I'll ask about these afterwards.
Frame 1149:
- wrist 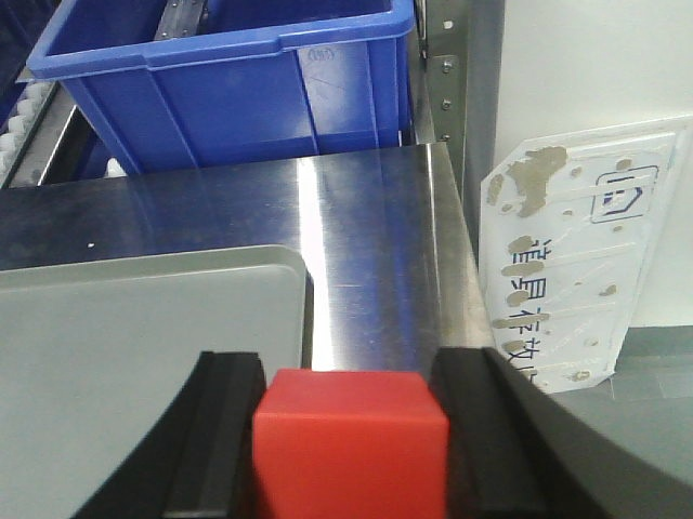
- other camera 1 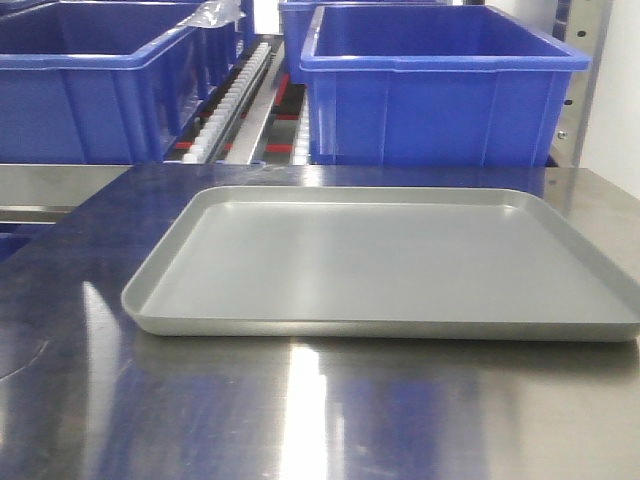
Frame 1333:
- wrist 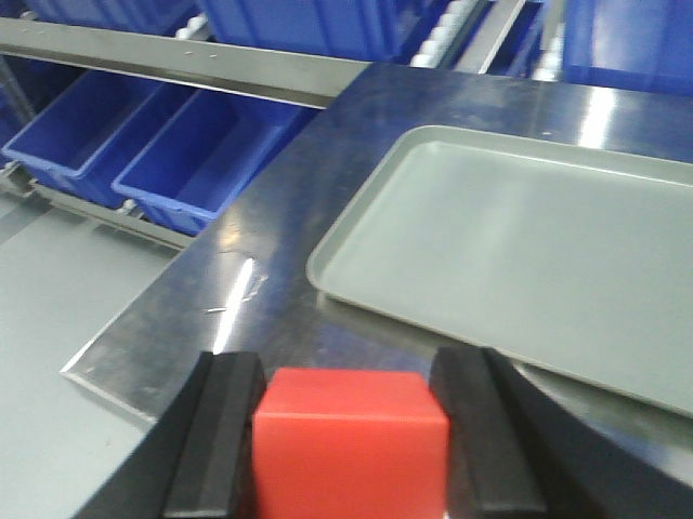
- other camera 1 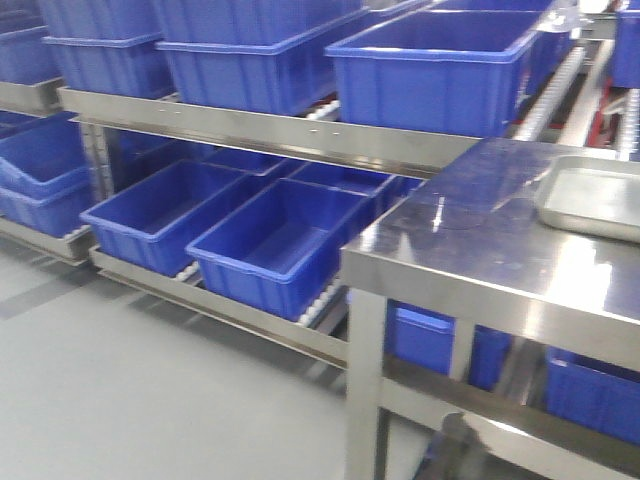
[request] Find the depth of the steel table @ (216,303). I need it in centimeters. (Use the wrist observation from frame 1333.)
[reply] 44.1 centimeters
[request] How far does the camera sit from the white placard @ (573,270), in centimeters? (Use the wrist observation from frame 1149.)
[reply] 95.7 centimeters
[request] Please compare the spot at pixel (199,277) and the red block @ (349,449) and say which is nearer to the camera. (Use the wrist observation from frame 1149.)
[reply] The red block @ (349,449)
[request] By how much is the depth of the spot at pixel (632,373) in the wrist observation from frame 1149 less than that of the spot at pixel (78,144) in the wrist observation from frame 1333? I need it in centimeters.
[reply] 21.5 centimeters
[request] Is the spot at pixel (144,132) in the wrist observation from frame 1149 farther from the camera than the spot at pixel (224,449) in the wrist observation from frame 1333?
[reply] Yes
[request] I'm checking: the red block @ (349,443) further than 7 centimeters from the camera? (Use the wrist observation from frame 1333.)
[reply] Yes
